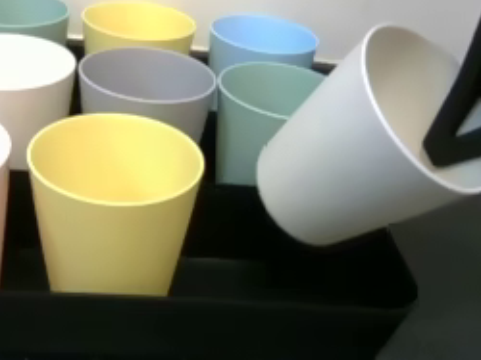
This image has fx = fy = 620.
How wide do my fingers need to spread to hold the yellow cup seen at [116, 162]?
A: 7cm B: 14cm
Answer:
A: 7cm
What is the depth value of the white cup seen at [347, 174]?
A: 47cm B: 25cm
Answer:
B: 25cm
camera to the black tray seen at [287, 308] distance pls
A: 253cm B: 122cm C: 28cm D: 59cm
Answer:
C: 28cm
